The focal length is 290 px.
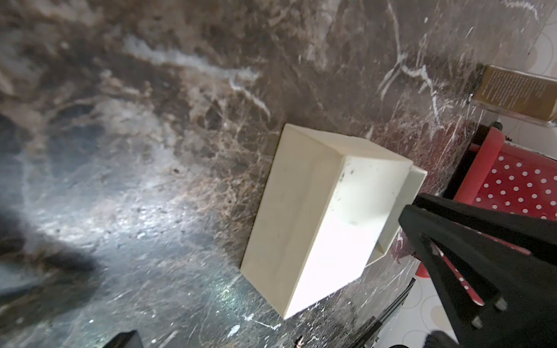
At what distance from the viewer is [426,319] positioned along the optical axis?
0.741 m

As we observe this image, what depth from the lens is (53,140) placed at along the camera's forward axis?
7.3 cm

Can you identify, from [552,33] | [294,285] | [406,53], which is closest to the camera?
[294,285]

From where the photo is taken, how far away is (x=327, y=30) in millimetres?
129

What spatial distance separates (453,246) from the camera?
14.7 cm

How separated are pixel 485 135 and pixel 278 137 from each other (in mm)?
515

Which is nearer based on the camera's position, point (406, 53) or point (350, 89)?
point (350, 89)

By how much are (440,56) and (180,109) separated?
0.224m

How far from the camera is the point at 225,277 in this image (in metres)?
0.148

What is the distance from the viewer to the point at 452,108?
0.319m

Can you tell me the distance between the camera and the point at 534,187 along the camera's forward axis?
43.2 centimetres

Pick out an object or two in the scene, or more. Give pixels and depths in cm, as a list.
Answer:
- box [318, 220]: 12.1 cm

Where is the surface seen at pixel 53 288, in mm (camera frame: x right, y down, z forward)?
(-70, 33, 87)

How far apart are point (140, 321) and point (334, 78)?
137 millimetres

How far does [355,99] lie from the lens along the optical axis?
16.8 centimetres

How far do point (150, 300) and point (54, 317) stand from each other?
0.033m

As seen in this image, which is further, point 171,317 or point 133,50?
point 171,317

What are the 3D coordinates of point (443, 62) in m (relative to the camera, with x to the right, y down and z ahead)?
(0.138, -0.087, 0.243)
